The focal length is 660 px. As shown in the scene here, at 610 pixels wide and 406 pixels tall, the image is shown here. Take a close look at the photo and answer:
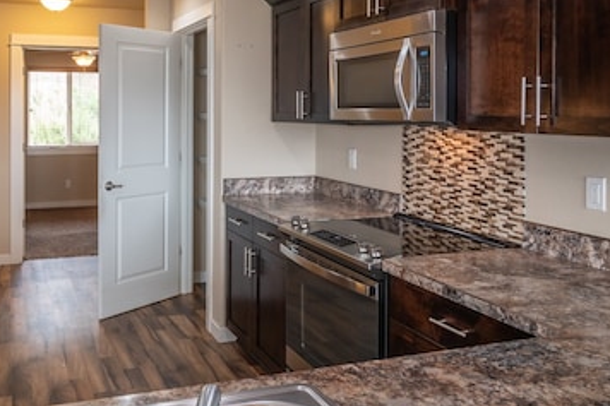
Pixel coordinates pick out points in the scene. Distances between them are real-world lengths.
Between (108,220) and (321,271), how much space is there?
2.22 m

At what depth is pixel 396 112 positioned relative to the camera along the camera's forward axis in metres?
2.67

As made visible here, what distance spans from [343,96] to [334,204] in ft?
3.07

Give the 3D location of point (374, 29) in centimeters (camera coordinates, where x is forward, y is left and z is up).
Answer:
(274, -29, 72)

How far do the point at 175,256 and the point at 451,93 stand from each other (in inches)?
128

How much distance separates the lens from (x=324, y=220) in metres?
3.28

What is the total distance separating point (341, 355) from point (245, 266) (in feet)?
3.90

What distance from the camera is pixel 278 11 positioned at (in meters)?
4.02

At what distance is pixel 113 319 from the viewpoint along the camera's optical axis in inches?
181

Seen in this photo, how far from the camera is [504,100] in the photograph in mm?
2265

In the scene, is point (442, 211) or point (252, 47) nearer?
point (442, 211)

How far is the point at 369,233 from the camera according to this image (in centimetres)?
297

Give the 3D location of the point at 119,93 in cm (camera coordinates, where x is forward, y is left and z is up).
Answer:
(458, 133, 78)

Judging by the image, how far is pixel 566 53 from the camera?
6.67ft

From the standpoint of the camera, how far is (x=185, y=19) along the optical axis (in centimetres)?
474

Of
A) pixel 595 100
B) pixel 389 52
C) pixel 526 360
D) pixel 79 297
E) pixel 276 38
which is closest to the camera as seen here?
pixel 526 360

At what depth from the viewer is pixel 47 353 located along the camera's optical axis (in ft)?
12.9

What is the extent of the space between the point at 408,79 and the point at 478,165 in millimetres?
598

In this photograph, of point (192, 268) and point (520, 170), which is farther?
point (192, 268)

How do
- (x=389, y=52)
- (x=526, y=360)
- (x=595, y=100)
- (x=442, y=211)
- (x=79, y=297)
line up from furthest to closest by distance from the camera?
(x=79, y=297), (x=442, y=211), (x=389, y=52), (x=595, y=100), (x=526, y=360)

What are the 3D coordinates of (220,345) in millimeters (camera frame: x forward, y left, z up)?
(4210, 538, -883)

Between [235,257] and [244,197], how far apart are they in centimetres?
38

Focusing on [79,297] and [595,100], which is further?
[79,297]
